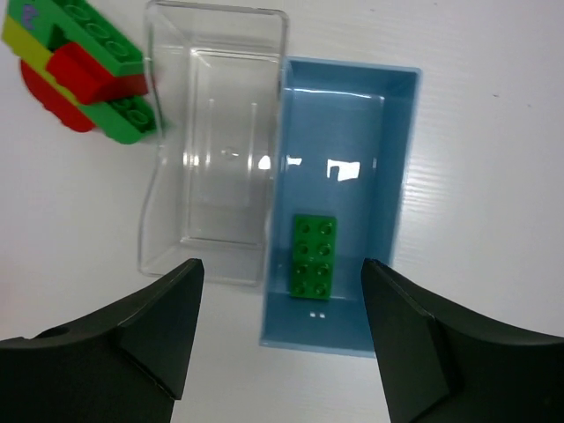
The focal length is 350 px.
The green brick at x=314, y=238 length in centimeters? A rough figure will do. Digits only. 6
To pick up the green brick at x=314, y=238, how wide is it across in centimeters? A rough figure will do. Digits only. 3
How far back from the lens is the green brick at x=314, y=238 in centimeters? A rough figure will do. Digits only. 26
